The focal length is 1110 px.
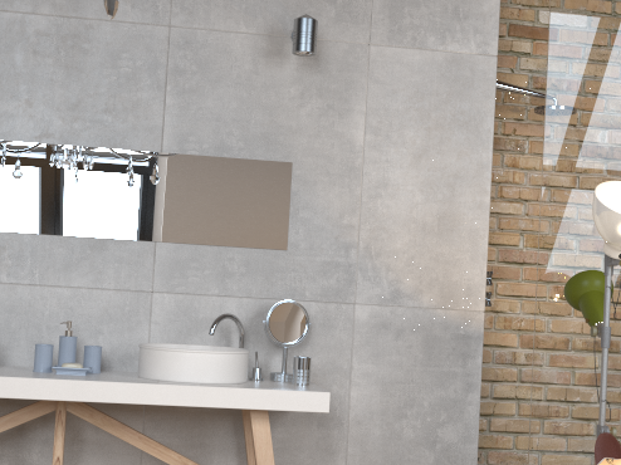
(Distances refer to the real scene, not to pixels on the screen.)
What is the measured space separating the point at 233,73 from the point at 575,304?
1.74m

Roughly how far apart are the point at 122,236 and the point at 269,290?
2.16 feet

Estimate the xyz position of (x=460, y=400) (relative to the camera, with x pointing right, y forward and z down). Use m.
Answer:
(0.65, 4.84, 0.73)

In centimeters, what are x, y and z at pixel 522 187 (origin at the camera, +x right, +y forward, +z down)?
(102, 537, -21)

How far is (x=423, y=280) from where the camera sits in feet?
15.9

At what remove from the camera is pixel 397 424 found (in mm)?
4794

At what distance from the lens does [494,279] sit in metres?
5.33

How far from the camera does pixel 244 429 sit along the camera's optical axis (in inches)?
182

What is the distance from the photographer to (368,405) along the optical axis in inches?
188

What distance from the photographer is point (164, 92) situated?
15.5 feet

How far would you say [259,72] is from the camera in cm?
479

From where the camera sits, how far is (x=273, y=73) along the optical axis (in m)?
4.79

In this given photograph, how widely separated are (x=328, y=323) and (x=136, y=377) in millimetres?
892

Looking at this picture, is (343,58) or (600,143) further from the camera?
(343,58)

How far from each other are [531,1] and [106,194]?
2.28 meters

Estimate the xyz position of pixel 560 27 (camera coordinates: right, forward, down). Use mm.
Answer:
(964, 4327, -794)

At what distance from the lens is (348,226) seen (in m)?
4.81

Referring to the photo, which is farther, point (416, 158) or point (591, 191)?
point (416, 158)

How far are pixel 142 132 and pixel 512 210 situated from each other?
1828 mm

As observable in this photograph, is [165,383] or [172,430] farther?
[172,430]

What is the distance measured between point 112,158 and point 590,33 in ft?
6.55
